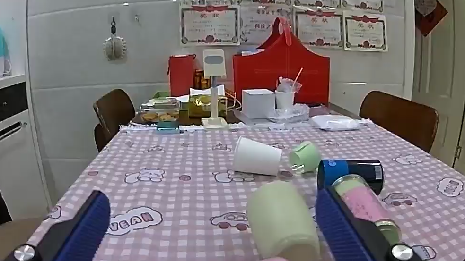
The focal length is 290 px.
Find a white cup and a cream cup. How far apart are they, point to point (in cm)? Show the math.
White cup: pixel (257, 156), depth ≈ 54.6 cm
Cream cup: pixel (283, 226), depth ≈ 29.2 cm
Gap across the image ≈ 4.2 cm
Depth gap = 54.6 − 29.2 = 25.4 cm
Distance = √(gap across the image² + depth gap²) = √(4.2² + 25.4²) = 25.7 cm
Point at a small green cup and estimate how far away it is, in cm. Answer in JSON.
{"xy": [304, 157], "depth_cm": 53.9}
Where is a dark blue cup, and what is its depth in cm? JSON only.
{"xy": [366, 170], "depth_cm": 42.6}
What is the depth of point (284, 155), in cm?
66.1
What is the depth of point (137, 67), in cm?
135.7
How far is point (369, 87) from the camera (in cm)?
142.3
